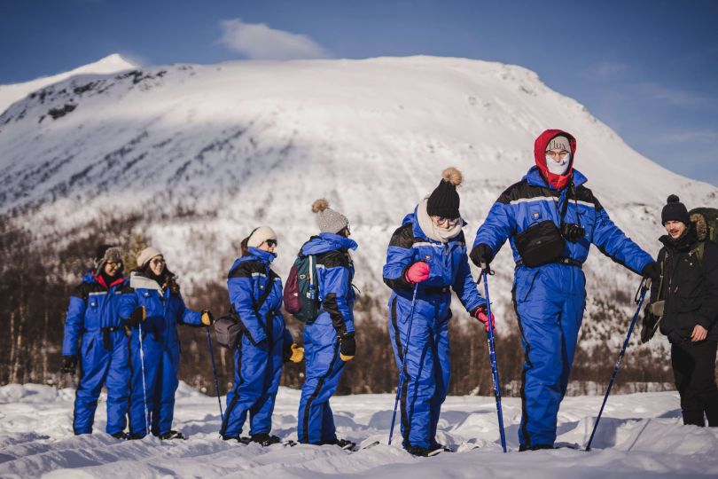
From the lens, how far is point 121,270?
8344 millimetres

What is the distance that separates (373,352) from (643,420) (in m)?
35.9

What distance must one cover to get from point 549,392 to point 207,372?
122 ft

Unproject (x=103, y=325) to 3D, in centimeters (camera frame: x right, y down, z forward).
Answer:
(-335, 113, 789)

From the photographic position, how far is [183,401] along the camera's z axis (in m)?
13.8

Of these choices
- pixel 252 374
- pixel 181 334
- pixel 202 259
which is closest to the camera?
pixel 252 374

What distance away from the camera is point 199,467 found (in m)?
3.91

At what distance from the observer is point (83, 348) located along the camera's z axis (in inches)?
311

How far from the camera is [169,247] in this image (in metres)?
64.2

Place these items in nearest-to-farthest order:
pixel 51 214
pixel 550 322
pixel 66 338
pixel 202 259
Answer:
pixel 550 322 → pixel 66 338 → pixel 202 259 → pixel 51 214

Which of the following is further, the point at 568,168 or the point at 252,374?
the point at 252,374

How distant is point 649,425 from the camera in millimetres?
4680

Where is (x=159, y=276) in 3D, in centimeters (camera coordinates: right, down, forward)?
(-262, 48, 792)

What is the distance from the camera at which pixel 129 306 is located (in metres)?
7.57

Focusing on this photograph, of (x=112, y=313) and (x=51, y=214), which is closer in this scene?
(x=112, y=313)

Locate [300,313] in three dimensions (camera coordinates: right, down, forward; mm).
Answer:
(-579, 727, 5918)

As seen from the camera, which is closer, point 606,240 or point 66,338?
point 606,240

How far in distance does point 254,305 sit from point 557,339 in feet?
11.1

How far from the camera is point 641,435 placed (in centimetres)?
453

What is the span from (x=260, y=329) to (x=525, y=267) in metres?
3.06

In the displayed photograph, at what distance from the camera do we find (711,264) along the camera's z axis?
17.7ft

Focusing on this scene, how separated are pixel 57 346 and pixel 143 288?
40.1m

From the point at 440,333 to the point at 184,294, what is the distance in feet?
172
